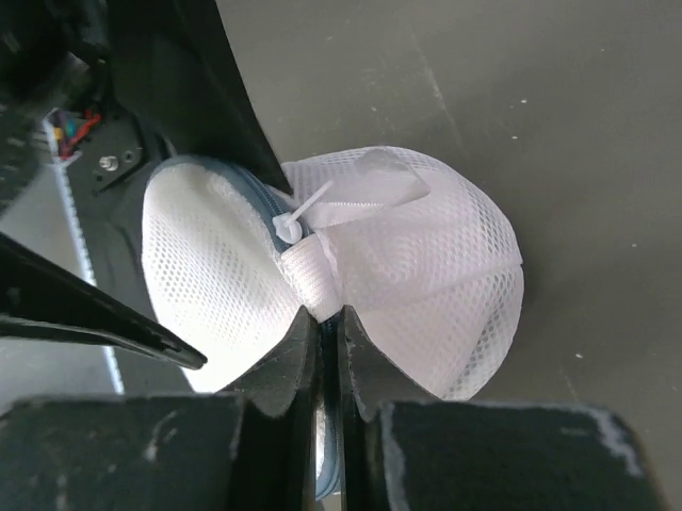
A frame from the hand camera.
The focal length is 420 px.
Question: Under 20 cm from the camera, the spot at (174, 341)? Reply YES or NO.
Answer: YES

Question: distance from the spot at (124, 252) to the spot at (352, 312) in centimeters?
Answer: 30.9 cm

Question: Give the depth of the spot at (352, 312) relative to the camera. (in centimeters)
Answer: 13.3 cm

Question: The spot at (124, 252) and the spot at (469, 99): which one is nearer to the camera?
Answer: the spot at (469, 99)

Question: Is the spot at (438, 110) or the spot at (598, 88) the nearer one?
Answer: the spot at (598, 88)

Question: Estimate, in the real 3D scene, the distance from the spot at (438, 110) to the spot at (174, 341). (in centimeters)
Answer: 21.1 cm

